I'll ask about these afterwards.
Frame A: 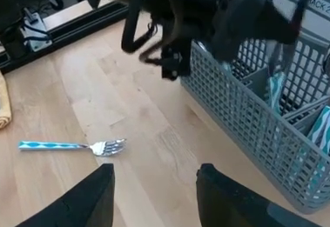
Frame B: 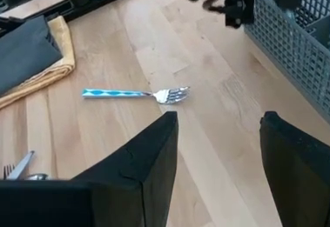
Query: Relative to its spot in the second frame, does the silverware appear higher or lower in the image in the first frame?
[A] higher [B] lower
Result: B
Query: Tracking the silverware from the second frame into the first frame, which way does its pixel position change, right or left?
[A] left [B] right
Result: A
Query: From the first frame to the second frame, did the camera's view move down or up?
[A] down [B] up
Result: A
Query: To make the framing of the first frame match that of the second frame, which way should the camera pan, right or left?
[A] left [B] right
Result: A
